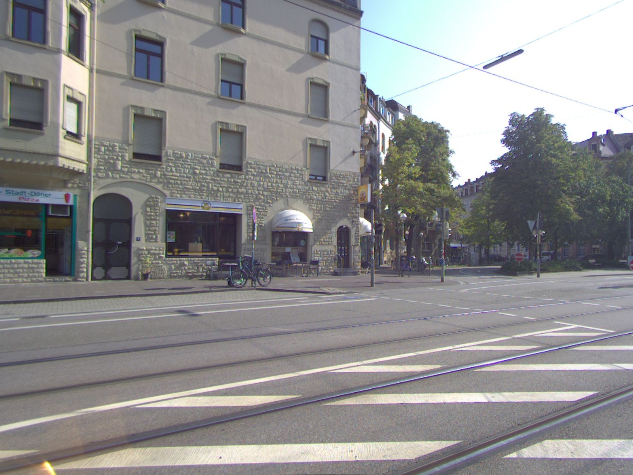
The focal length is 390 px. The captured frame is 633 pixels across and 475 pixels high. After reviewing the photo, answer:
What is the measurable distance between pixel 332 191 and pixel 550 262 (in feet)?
67.5

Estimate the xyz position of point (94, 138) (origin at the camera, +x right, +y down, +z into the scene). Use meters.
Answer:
(-9.28, -3.98, 16.67)

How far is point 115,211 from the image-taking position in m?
17.2

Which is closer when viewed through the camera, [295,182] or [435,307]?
[435,307]

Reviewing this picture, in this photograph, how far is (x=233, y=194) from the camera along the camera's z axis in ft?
64.1

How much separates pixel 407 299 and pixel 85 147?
1415 cm

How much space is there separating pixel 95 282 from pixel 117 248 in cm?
240

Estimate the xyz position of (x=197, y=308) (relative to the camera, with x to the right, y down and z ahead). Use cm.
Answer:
(-311, 180, 1034)

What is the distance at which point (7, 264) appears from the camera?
1501 centimetres

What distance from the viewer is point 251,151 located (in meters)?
20.1

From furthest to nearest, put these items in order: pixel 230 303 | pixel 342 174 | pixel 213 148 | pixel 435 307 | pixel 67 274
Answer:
pixel 342 174 → pixel 213 148 → pixel 67 274 → pixel 230 303 → pixel 435 307

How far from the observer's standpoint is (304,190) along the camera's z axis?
70.7 feet

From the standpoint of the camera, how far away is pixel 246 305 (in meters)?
10.9

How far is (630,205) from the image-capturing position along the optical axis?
3466cm

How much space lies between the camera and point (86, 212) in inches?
642

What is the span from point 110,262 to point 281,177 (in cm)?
893

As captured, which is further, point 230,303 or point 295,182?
point 295,182

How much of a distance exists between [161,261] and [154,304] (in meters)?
6.84

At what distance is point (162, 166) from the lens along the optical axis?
705 inches

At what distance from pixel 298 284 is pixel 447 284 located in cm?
697

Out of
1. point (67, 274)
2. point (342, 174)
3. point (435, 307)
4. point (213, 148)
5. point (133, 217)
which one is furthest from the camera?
point (342, 174)

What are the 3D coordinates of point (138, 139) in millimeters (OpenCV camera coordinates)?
(-7908, -4204, 17664)

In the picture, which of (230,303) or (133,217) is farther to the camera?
(133,217)
